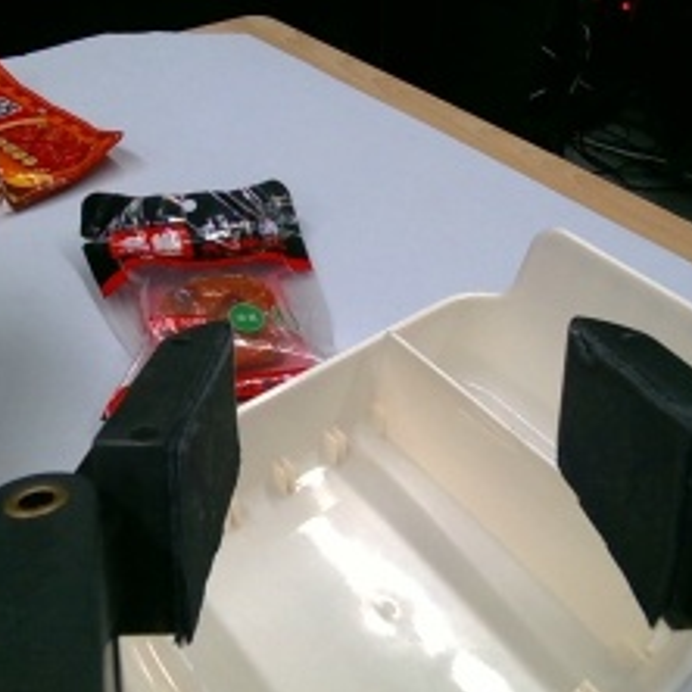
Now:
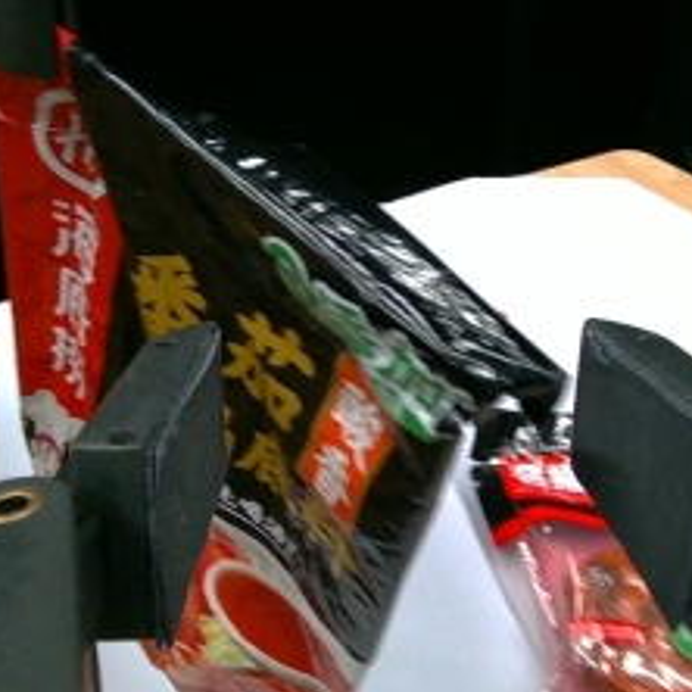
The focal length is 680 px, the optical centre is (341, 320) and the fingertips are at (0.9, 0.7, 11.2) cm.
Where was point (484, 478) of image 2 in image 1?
[95, 252]
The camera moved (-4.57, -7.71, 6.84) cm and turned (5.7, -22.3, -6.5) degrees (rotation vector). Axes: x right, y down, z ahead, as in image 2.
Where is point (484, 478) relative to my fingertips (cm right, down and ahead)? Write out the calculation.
In image 1: (95, 252)
Lens distortion: small
Corrected for the turn = (95, 252) rotated by (-5.7, 22.3, 6.5) degrees = (375, 311)
Disparity in y = 311 − 478 = -167 px
Pixels from centre = 311 − 320 = -9 px
Depth = (focal length × move down − pixels from centre × move ahead) ÷ disparity = (680 × (-7.71) − (-9) × 6.84) ÷ (-167) = (-5242.8 − (-61.56)) ÷ (-167) = -5181.24 ÷ (-167) = 31.0 cm
Right of the camera = (x − centre x) × depth ÷ focal length = (484 − 341) × 31.0 ÷ 680 = 6.5 cm
Down from the camera = (y − centre y) × depth ÷ focal length = (478 − 320) × 31.0 ÷ 680 = 7.2 cm
Offset = (right, down, depth) − fingertips = (6.5, 7.2, 31.0) − (0.9, 0.7, 11.2) = (5.6, 6.5, 19.8) cm
If I closed now, would that point be between the fingertips? no
